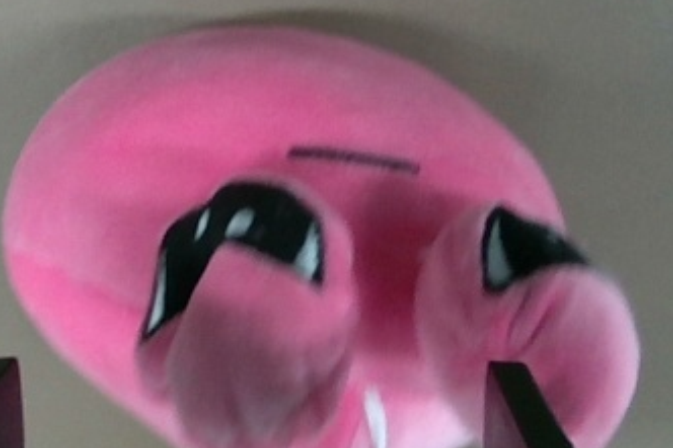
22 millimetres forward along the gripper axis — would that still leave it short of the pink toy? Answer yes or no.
yes

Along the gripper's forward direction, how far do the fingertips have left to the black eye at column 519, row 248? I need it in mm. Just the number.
27

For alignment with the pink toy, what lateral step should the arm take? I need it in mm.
right 4

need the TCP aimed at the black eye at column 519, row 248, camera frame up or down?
up

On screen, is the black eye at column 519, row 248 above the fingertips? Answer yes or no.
yes

